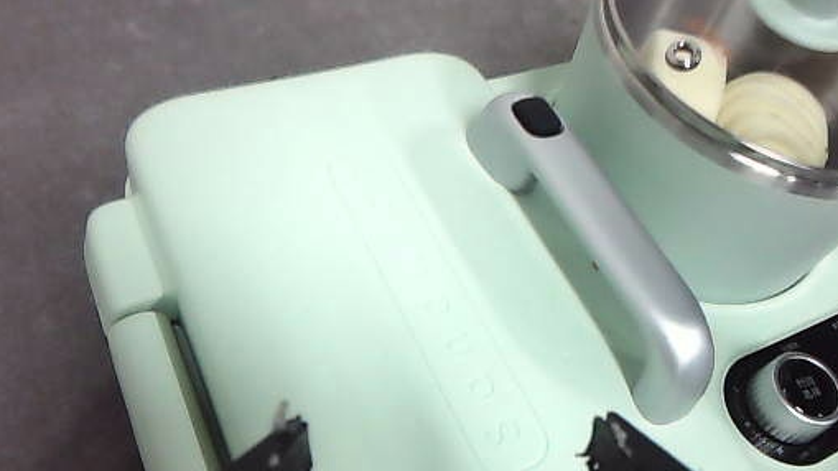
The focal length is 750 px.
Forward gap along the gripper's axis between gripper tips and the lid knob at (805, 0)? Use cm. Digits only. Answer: 20.7
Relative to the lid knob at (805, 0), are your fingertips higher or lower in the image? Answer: lower
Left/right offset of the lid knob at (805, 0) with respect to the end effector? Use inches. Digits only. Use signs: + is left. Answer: -5.4
